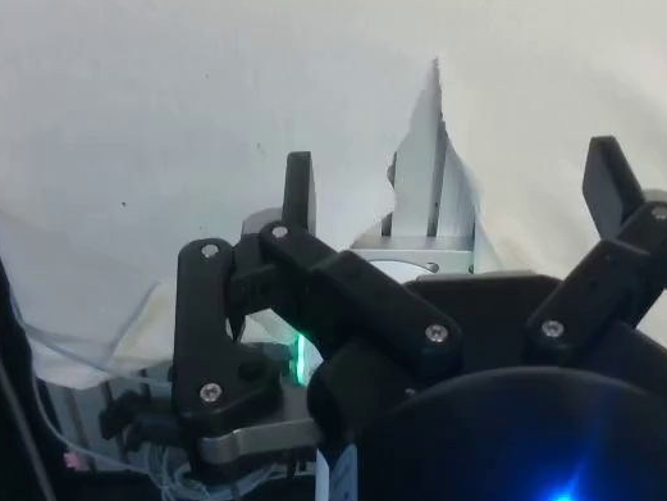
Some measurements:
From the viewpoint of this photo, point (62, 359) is 781 millimeters away.
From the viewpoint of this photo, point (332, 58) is 581 millimeters away.
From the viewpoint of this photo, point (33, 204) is 671 millimeters away.
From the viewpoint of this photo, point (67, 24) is 571 millimeters away.
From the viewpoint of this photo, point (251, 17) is 564 millimeters away.
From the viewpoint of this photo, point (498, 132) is 617 millimeters away.
